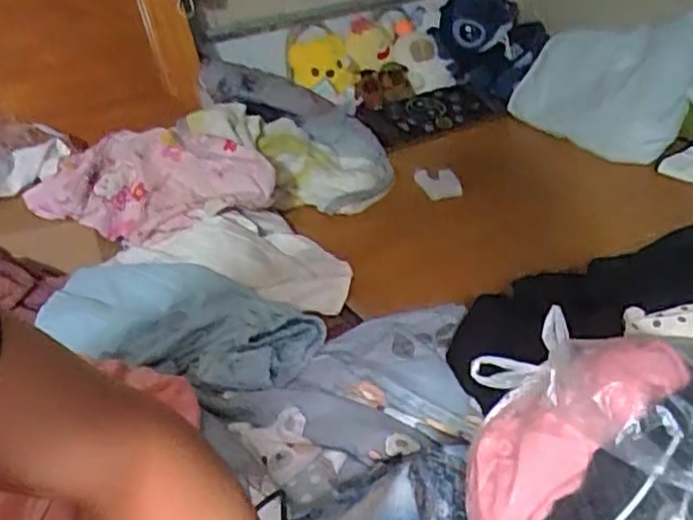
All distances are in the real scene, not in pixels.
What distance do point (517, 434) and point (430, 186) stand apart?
861 millimetres

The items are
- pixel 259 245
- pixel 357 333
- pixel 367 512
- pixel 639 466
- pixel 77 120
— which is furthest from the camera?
pixel 77 120

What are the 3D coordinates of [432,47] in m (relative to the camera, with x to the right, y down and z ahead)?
(0.239, -0.589, 1.990)

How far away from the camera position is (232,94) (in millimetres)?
1579

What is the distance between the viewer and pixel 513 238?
128.2cm

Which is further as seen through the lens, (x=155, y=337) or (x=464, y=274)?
(x=464, y=274)

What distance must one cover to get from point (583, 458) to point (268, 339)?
517 mm

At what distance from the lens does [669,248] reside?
87.6cm

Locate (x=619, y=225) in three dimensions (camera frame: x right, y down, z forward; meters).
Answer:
(0.470, -0.060, 1.214)

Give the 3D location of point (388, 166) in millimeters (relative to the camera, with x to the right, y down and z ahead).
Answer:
(87, -193, 1489)

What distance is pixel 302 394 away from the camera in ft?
3.03

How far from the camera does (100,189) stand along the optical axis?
1.22 meters

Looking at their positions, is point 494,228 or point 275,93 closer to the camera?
point 494,228

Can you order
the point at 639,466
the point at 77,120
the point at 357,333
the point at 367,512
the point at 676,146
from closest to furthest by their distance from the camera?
1. the point at 639,466
2. the point at 367,512
3. the point at 357,333
4. the point at 676,146
5. the point at 77,120

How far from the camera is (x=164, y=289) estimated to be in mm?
1080

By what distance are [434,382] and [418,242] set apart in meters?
0.47

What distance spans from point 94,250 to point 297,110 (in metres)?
0.55

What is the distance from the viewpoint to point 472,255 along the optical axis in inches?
50.95

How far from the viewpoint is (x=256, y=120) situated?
136.5 cm

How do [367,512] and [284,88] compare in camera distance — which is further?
[284,88]

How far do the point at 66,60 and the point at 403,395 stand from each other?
1.04 m

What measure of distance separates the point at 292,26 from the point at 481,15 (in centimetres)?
49.9

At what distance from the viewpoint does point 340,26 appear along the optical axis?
2.04 metres
